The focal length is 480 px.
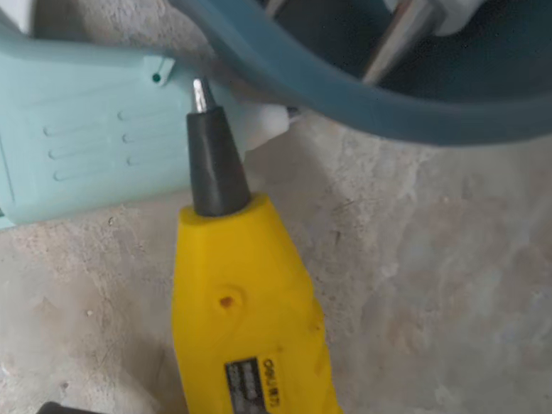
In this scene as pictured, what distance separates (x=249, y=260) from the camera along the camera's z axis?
4.15 inches

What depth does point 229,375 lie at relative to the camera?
0.350 ft

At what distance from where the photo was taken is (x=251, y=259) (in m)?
0.106

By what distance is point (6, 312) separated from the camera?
5.03 inches

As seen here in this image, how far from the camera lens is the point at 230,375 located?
10.7 centimetres

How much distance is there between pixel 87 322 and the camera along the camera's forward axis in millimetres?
135

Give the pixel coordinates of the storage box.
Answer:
(465,118)

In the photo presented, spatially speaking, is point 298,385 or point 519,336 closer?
point 298,385

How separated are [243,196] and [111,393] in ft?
0.250

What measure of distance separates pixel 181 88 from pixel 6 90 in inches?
1.68

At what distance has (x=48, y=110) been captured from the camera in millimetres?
106

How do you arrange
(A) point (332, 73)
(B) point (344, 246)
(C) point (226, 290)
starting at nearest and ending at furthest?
1. (A) point (332, 73)
2. (C) point (226, 290)
3. (B) point (344, 246)

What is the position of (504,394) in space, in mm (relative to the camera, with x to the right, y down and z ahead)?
(65, 53, 171)

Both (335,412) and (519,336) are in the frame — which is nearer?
(335,412)

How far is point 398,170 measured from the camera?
15.4cm

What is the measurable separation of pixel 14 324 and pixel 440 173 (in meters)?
0.132

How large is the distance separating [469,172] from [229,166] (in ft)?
0.274

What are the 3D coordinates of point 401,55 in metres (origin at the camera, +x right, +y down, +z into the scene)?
(0.026, -0.032, 0.119)
